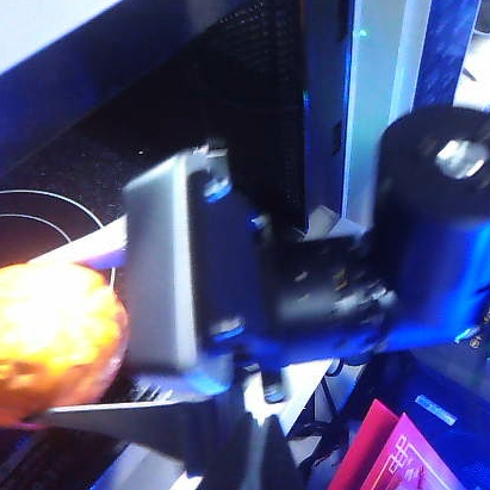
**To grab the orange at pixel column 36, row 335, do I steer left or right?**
Left, no doubt.

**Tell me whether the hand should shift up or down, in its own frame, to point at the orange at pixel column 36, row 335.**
Shift down.

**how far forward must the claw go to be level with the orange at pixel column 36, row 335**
Approx. 103 mm.

